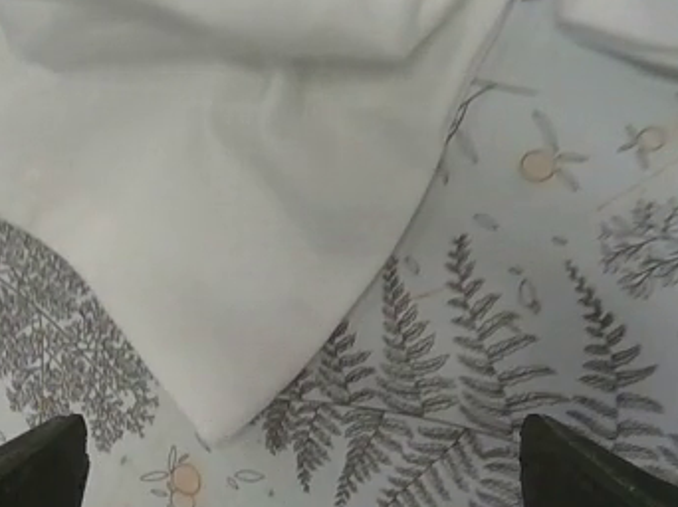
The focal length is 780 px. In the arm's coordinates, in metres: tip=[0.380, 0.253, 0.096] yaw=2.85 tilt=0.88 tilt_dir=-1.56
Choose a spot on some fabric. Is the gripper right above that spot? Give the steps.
Fabric: pixel (203, 98)
Where the gripper would land: (394, 392)
Error right in the picture ≈ -0.056 m
Error up in the picture ≈ 0.086 m
Picture right, in the arm's axes = (cos(yaw), sin(yaw)) = (cos(2.85), sin(2.85)) = (-0.958, 0.287)
Picture up, in the arm's axes = (-sin(yaw), cos(yaw)) = (-0.287, -0.958)
Move = error right × picture right + error up × picture up = -0.056 × (-0.958, 0.287) + 0.086 × (-0.287, -0.958) = (0.029, -0.098) m
Goal = tip + move = (0.380, 0.253) + (0.029, -0.098) = (0.409, 0.155) m
Distance to move = √(0.029² + (-0.098)²) = 0.102 m
Lined up (within 0.02 m)? 0.102 ≥ 0.02, so no
